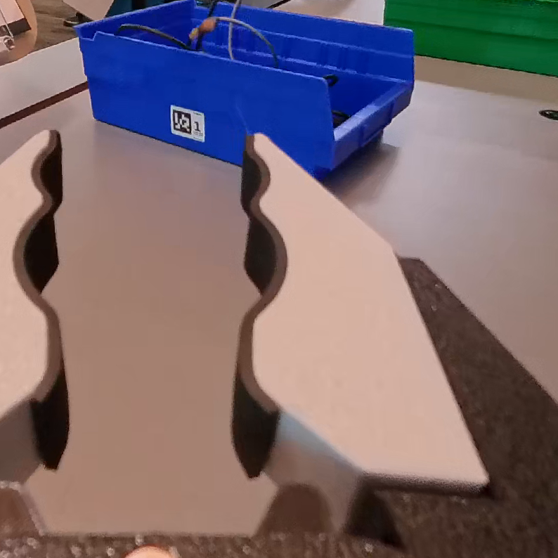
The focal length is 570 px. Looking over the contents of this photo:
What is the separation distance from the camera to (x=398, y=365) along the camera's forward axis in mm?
83

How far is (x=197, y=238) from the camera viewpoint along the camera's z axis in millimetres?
425

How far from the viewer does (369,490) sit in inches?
2.75

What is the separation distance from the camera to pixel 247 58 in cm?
67.1

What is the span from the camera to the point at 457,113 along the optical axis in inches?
27.53
